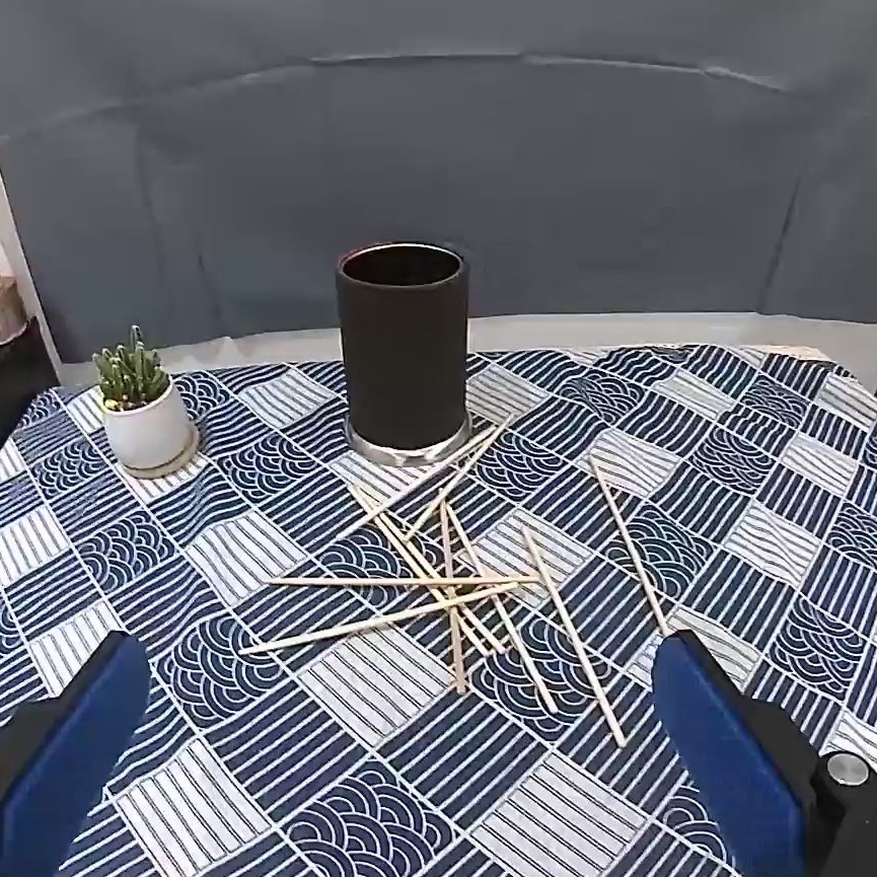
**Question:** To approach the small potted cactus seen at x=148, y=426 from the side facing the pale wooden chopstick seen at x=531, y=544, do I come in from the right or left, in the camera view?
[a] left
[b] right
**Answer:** [b]

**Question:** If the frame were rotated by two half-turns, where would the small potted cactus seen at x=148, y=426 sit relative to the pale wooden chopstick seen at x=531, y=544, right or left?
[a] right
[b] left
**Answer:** [b]

